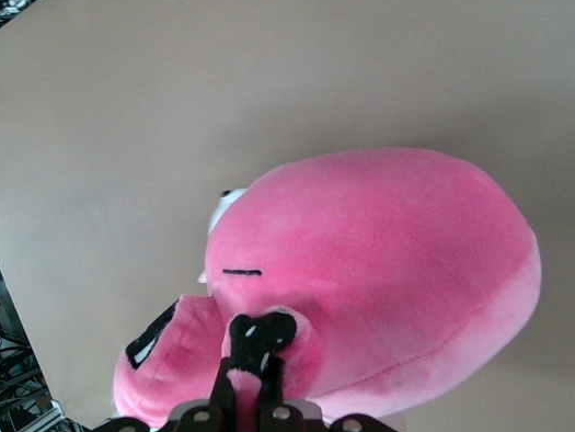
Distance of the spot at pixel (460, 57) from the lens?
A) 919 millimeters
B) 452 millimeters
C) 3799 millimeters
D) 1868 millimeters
B)
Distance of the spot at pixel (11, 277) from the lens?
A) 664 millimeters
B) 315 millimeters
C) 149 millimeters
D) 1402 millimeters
D)
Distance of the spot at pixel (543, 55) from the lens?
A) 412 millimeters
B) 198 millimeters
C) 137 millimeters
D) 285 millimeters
A)
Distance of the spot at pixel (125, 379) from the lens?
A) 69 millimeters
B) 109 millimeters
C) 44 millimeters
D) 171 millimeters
D)
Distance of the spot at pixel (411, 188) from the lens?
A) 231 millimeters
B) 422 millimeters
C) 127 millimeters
A)
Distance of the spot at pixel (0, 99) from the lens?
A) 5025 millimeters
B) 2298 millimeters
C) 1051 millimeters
C)
